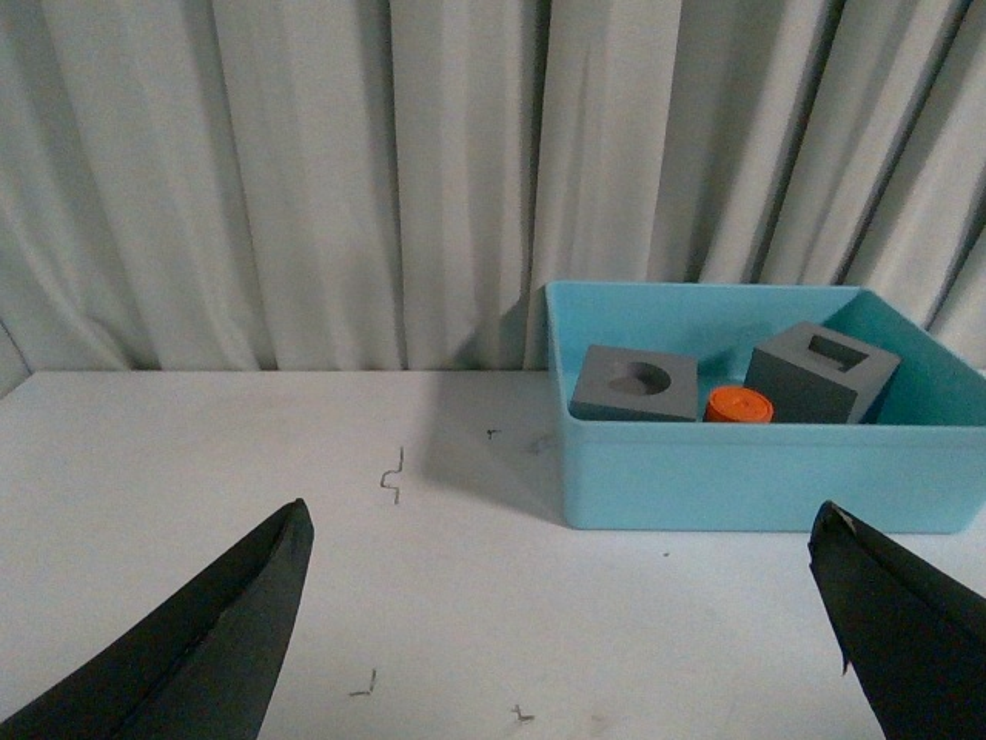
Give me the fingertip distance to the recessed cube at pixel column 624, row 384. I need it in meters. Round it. approx 0.39 m
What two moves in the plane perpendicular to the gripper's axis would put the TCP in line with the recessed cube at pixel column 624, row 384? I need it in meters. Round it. right: 0.10 m, down: 0.18 m
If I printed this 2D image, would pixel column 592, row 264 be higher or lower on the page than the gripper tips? higher
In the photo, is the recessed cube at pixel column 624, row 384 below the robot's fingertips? no
